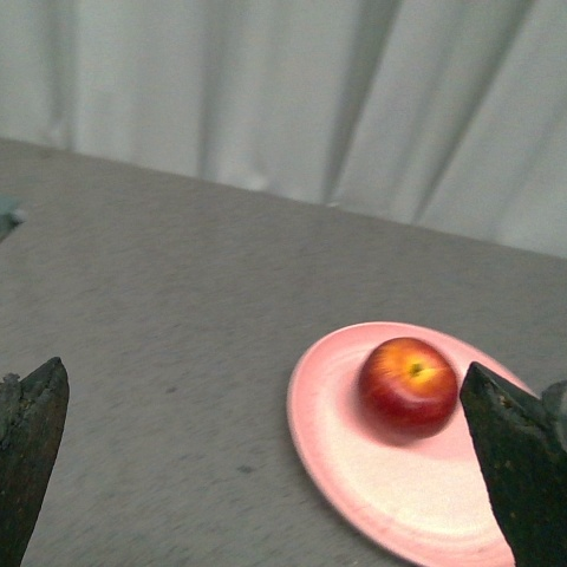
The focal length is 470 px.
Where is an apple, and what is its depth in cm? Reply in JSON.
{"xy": [408, 383], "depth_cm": 35.7}
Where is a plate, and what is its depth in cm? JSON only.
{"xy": [415, 496], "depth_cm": 35.9}
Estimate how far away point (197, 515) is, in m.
0.34
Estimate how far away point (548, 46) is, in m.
0.50
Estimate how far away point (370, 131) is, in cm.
60.3
